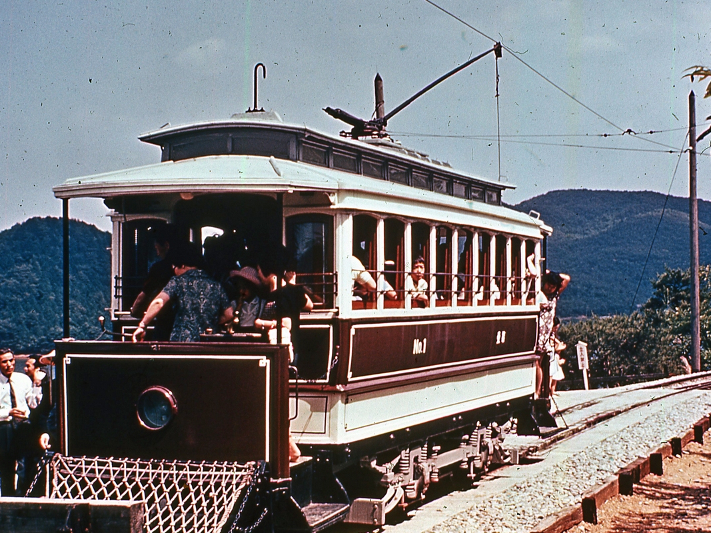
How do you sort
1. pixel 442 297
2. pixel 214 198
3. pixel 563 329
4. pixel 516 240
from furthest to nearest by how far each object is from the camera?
pixel 563 329 → pixel 516 240 → pixel 442 297 → pixel 214 198

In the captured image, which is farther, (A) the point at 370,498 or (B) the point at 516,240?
(B) the point at 516,240

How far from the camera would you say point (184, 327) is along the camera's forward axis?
25.6ft

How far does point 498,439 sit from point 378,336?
476 cm

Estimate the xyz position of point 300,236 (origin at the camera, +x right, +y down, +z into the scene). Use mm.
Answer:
(-474, -258, 8892)

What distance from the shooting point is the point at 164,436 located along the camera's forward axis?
24.5 ft

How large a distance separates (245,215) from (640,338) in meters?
36.7

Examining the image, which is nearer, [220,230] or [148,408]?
[148,408]

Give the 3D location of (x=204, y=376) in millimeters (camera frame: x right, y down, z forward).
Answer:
(-1086, 792, 7362)

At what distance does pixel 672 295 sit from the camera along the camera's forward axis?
54.2 meters

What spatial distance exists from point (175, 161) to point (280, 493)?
371 cm

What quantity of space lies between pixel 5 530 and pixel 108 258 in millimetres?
4299

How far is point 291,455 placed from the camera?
26.6 ft

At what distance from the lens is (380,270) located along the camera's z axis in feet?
30.5

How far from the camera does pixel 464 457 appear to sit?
39.6 feet

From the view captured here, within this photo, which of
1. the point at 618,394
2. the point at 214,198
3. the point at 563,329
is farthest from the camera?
the point at 563,329

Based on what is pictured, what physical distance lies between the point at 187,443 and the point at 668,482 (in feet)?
24.0

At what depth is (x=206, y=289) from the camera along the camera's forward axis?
7.84 m

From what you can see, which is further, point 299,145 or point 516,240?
point 516,240

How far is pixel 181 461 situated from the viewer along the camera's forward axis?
7.40 meters

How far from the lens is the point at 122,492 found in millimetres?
7426

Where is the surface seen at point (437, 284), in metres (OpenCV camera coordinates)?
(0.86, 0.19, 10.74)

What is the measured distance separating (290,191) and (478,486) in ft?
20.1
